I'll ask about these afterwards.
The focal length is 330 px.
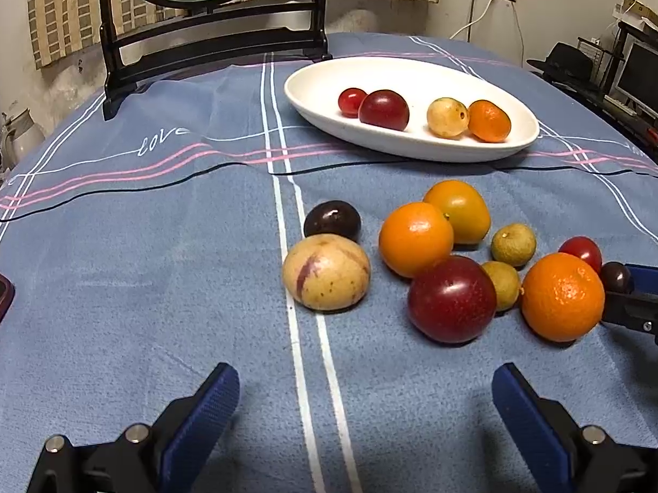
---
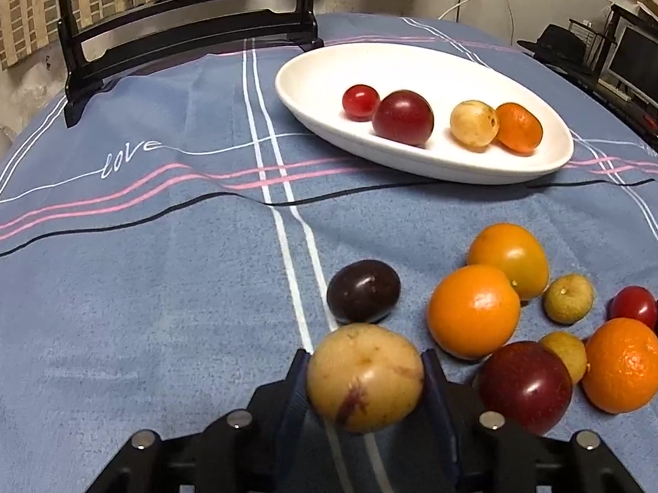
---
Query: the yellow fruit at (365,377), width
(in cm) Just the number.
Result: 3.8
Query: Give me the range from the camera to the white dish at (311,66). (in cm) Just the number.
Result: 26.5
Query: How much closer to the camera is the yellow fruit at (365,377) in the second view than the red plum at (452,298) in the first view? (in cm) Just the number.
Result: 3.3
